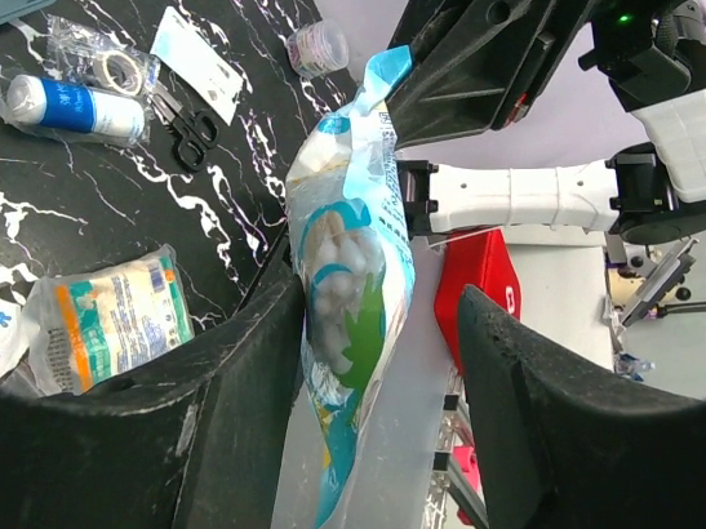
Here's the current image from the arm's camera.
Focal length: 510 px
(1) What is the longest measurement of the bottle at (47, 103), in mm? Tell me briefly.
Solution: About 87 mm, I think.
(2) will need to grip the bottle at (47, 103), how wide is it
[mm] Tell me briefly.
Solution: 29 mm, roughly.
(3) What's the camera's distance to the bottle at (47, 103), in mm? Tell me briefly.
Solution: 311 mm, roughly.
